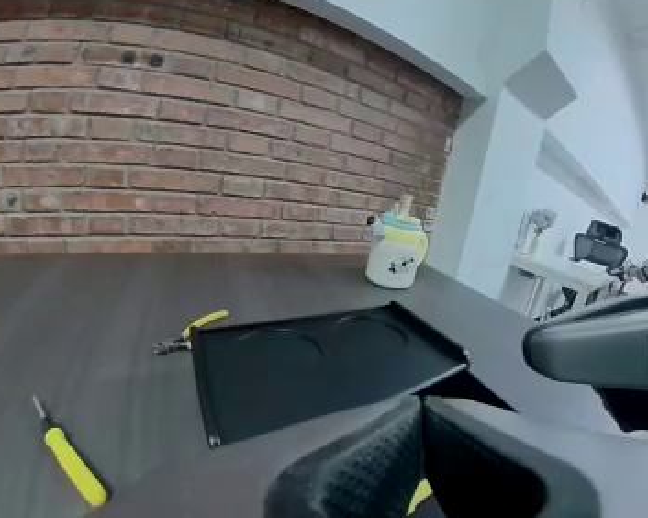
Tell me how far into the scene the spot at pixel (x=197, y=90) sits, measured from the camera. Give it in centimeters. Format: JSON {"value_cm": 66.6}
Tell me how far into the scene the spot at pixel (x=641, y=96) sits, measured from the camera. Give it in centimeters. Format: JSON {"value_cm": 159.5}
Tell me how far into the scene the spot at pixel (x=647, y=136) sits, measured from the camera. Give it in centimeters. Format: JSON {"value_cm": 205.6}
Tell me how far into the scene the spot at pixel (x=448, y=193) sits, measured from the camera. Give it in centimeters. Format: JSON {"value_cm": 103.9}
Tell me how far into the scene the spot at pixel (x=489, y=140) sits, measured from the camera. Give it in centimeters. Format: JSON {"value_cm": 85.6}
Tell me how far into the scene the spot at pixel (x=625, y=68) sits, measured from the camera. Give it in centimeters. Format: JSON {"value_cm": 128.8}
